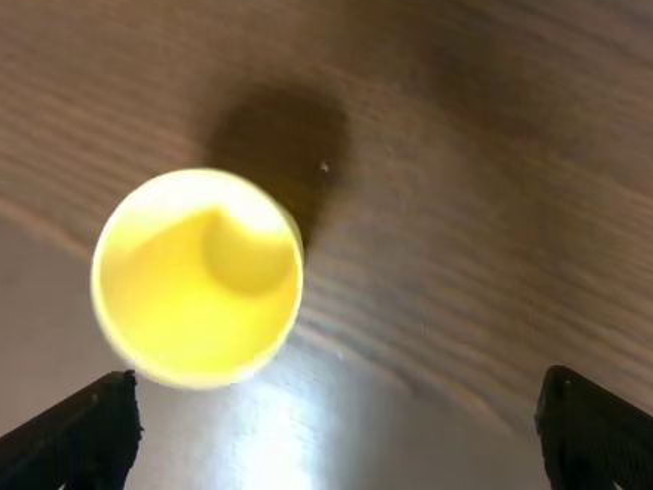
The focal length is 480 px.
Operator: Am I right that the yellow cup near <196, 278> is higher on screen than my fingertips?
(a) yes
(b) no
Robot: a
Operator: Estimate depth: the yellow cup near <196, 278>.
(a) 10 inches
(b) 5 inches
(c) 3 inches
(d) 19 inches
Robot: a
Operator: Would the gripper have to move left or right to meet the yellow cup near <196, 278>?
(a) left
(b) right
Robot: a
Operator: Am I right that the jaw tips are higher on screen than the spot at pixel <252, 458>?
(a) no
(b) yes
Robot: b
